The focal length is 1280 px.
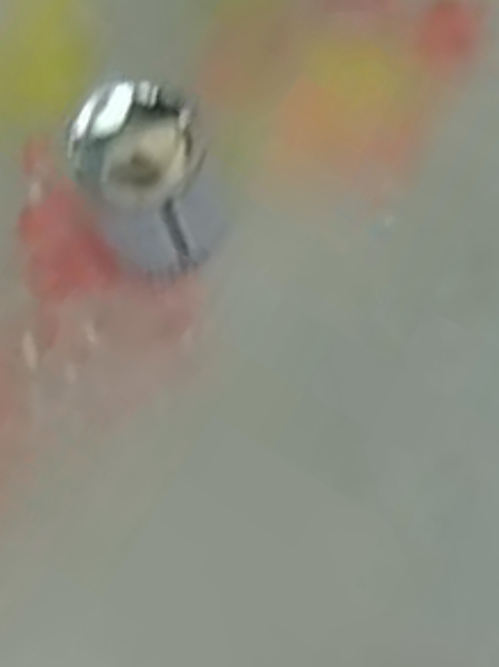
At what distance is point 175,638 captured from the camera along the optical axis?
1.47m

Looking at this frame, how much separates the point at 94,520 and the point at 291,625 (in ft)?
0.82

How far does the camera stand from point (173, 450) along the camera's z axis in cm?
153.5

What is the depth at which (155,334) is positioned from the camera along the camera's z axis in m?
1.56

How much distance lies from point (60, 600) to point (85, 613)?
0.03 metres

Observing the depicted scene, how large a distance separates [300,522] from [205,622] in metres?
0.15

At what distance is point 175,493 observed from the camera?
1526 mm

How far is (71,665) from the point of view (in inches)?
56.58

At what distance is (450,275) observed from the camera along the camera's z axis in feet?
5.13

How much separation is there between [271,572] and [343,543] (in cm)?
8.9

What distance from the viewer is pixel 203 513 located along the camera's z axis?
1.52 metres

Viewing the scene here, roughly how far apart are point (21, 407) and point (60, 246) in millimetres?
197

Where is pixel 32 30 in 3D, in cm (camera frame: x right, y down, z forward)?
(-27.9, -38.8, 163.0)

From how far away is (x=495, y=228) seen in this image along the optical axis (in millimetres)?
1563

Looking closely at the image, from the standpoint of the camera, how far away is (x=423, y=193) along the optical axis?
1572 mm

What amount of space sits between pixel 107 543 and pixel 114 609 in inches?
2.86

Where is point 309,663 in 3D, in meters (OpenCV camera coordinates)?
(0.069, 0.361, 1.471)

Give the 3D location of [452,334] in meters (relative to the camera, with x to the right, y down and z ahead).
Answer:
(0.248, 0.001, 1.555)
